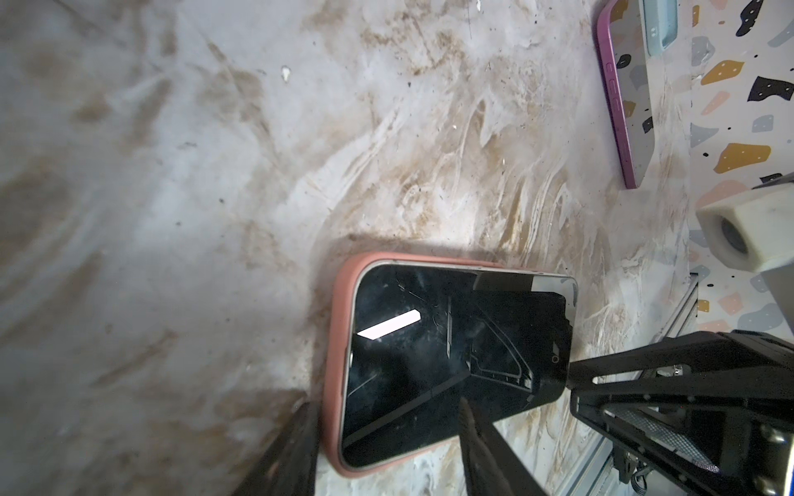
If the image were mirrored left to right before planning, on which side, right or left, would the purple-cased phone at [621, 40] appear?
left
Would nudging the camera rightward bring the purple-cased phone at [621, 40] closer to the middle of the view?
yes
